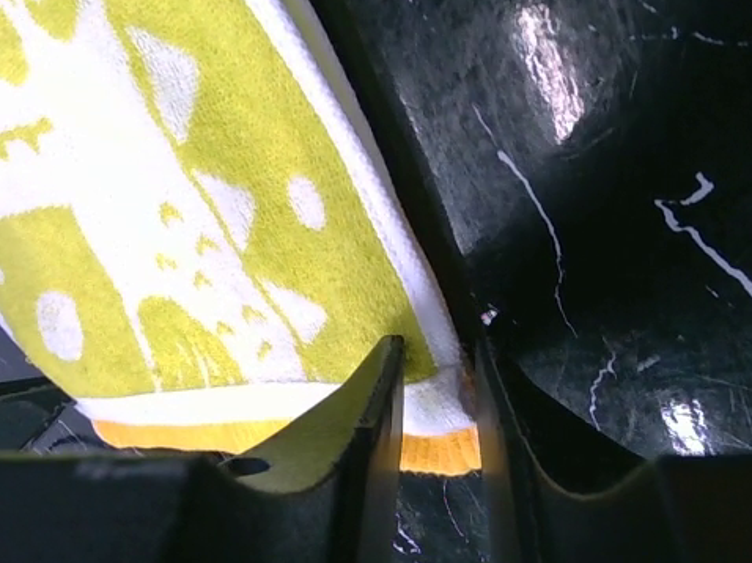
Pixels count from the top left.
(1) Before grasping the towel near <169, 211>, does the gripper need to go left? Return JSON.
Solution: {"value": true}
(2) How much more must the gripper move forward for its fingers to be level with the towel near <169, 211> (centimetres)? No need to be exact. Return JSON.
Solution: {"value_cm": 4}
